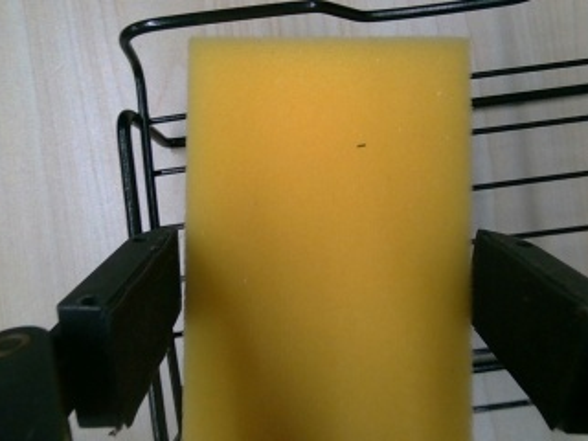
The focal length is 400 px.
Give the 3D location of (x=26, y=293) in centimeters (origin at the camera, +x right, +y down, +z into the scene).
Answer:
(-11.1, 3.0, 16.2)

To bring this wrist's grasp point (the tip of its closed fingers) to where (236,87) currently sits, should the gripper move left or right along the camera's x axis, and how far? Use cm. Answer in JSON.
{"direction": "left", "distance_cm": 2.0}

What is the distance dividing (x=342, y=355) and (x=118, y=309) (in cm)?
4.3

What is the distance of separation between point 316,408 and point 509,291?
44 millimetres

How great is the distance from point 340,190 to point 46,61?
0.148 m

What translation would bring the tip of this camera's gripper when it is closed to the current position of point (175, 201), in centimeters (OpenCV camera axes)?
(-5.5, -1.4, 5.0)

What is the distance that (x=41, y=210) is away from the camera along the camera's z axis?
6.41 inches

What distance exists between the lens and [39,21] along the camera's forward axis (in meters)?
0.164

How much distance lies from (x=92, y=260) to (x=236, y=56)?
112 millimetres

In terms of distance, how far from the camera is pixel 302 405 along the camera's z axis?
79 mm

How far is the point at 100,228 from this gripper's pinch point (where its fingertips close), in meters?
0.100

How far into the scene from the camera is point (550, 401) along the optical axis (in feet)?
0.224

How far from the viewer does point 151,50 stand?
0.538 feet

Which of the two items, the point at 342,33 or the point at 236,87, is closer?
the point at 236,87

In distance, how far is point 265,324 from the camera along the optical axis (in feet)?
0.261

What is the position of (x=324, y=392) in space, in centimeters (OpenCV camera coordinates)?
(0.6, 3.4, 7.9)

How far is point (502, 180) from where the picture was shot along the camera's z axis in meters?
0.163

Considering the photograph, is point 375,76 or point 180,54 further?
point 180,54

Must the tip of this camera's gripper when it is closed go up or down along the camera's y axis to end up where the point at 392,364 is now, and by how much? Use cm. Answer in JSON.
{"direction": "down", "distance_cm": 2.2}

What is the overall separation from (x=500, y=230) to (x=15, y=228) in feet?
0.654

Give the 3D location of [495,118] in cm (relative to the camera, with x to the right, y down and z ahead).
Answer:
(8.2, -4.1, 16.3)

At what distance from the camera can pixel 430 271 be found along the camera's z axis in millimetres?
81

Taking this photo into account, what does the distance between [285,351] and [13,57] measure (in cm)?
17.2

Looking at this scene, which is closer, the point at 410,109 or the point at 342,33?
the point at 410,109

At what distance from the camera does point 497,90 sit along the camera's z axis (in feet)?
0.537
